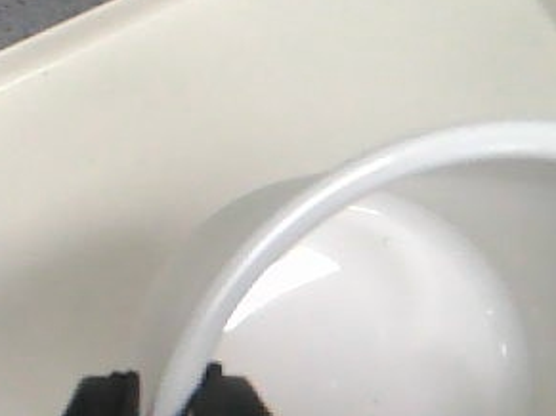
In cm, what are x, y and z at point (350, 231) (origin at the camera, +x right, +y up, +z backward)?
(1.4, -0.5, -19.2)

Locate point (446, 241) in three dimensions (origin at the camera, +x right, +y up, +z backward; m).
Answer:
(0.032, -0.007, -0.188)

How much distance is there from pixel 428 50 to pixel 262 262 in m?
0.29

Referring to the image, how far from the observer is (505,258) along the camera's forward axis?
7.08 inches

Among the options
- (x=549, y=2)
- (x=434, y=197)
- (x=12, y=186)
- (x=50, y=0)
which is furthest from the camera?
(x=549, y=2)

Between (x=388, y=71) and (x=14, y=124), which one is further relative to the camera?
(x=388, y=71)

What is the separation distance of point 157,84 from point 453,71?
119mm

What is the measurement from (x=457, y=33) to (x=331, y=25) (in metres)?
0.05

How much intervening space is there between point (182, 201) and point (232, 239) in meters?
0.23

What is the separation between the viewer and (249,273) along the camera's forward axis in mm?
112

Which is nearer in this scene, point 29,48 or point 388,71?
point 29,48

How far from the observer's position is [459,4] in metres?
0.40

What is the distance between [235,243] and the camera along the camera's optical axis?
0.374 ft

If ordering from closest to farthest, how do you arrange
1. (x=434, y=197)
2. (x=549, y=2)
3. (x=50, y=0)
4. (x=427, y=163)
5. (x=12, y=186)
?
(x=427, y=163)
(x=434, y=197)
(x=12, y=186)
(x=50, y=0)
(x=549, y=2)

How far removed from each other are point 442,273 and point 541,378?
0.087ft

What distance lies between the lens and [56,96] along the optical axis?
1.147 feet

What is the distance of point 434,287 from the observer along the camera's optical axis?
19.2 cm

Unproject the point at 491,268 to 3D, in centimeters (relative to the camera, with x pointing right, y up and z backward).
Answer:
(4.0, -1.2, -18.6)

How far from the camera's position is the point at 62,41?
1.152 ft

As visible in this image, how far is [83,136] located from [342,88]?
104 millimetres

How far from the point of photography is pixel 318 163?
14.26 inches

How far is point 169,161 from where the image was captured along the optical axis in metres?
0.35

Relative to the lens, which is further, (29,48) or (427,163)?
(29,48)
